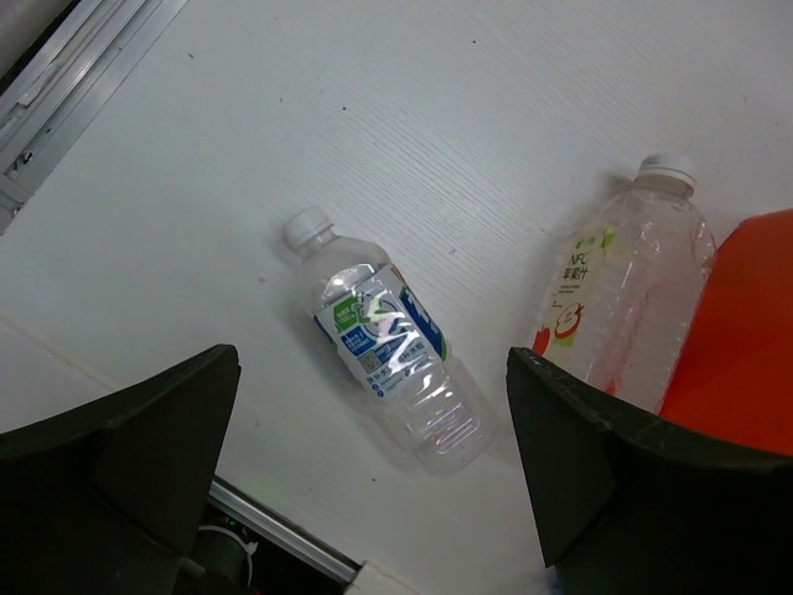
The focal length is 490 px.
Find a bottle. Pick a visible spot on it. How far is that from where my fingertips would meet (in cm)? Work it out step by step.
Where the fingertips would meet: at (369, 357), depth ≈ 14.9 cm
Bottle: at (430, 405), depth ≈ 30.9 cm
Ahead = object depth − fingertip depth = 30.9 − 14.9 = 16.0 cm
Right of the fingertips ≈ 3.3 cm
Down from the fingertips ≈ 4.9 cm
Distance = √(ahead² + right² + down²) = √(16.0² + 3.3² + 4.9²) = 17.1 cm
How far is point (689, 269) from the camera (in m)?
0.319
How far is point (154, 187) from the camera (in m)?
0.334
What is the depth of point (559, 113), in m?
0.376
